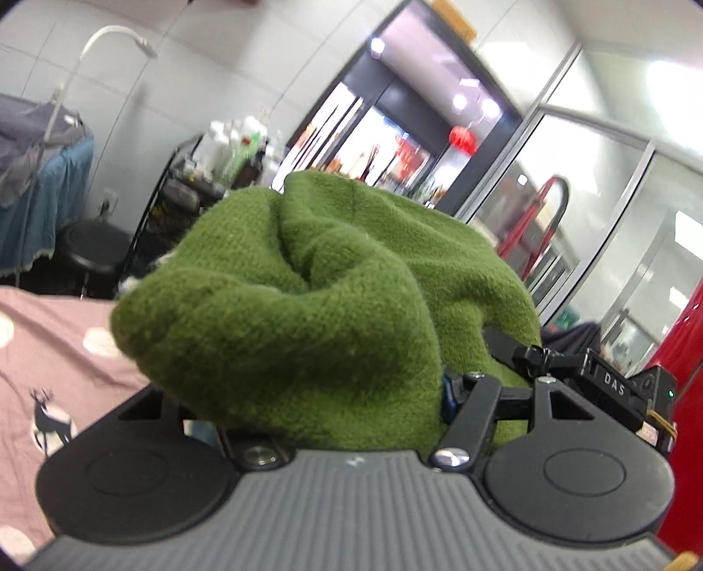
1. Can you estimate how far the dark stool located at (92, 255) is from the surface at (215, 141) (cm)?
Just about 55.6 centimetres.
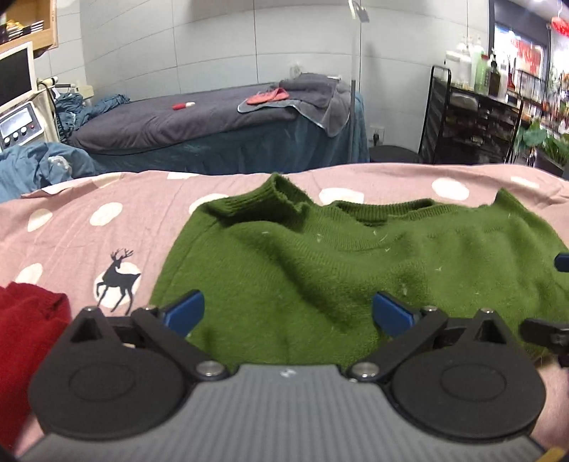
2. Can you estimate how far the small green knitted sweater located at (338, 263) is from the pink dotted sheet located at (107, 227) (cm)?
Just about 35.9 centimetres.
